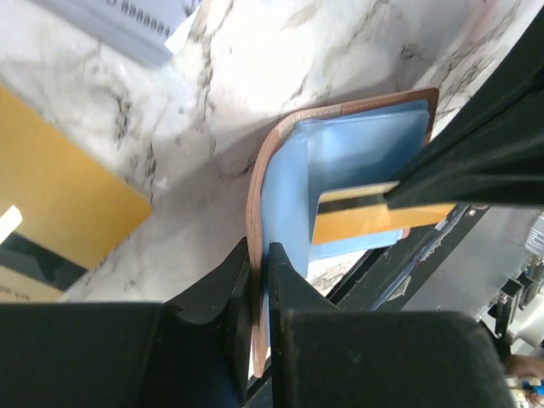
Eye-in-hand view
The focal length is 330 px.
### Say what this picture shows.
Black gripper fingers hold the edge of a brown-edged holder with a light blue inside while another black gripper holds a card at its pocket, above a marble-patterned surface.

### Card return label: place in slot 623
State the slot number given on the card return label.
The card goes in slot 623.

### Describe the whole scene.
A white surface with grey marble veining has a yellow-gold card on the left and a silvery-grey card at the top left. In the middle, black grippers handle a brown-edged, blue-lined holder and an orange-gold card. A dark table edge and some clutter are visible on the right.

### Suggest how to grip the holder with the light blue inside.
Pinch its edge gently and keep the pocket open.

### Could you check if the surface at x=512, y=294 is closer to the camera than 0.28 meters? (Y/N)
N

